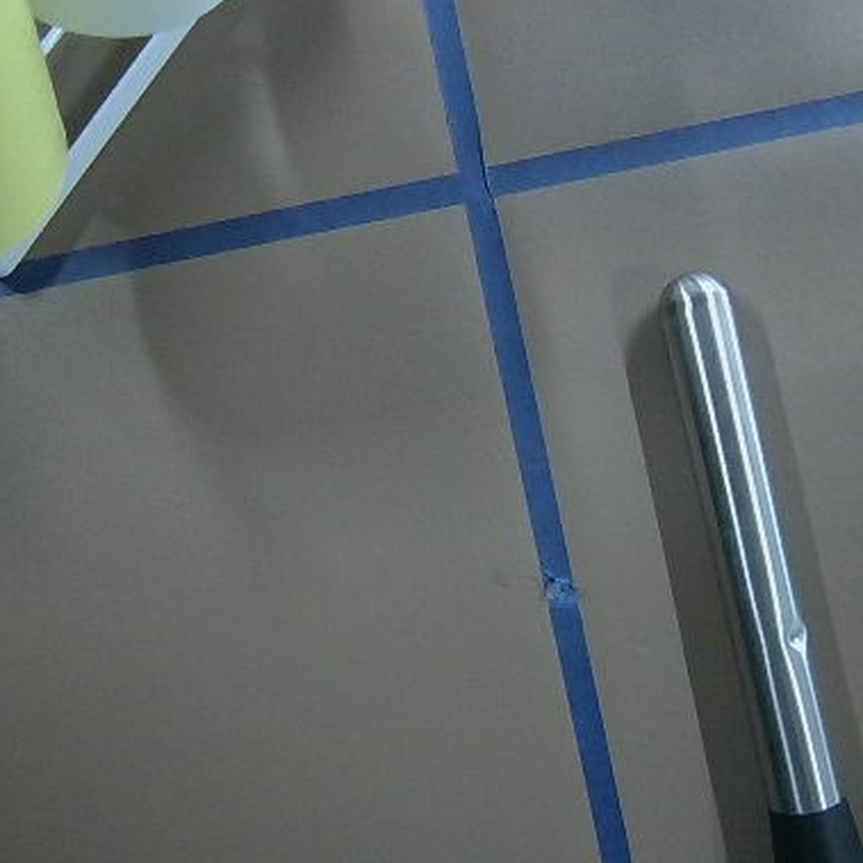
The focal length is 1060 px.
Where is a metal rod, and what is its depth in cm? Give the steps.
Pixel: (700, 322)
Opposite edges: (688, 275), (813, 812)
Size in pixels = sqrt((813 - 688)^2 + (812 - 275)^2) = 551 px
Real size: about 17.2 cm
Depth = focal length * real size / size in pixels = 1060 * 17.2 / 551 = 33.1 cm
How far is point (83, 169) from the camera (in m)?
0.333
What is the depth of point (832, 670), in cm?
35.2
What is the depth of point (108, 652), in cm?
34.4
